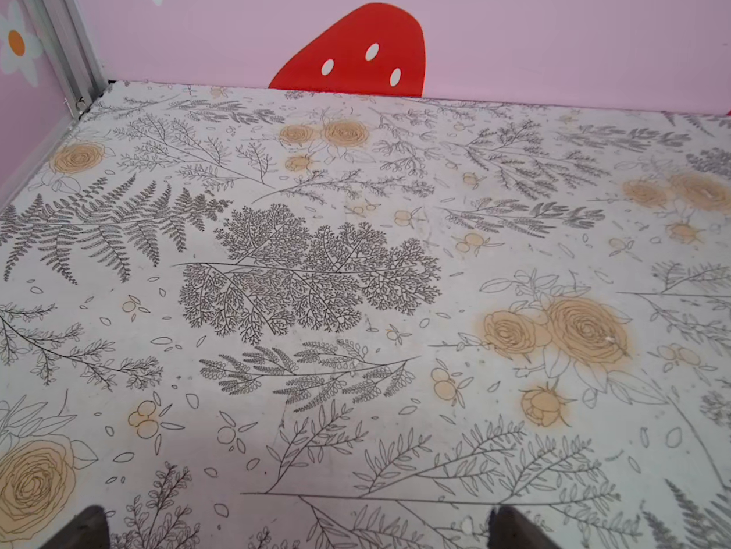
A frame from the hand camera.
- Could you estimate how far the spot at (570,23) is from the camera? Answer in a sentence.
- From the viewpoint of this photo, the spot at (570,23) is 388mm away.
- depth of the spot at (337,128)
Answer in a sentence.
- Judging by eye, the spot at (337,128) is 342mm from the camera.
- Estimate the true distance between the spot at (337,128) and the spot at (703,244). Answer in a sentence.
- The Euclidean distance from the spot at (337,128) to the spot at (703,244) measures 263mm.
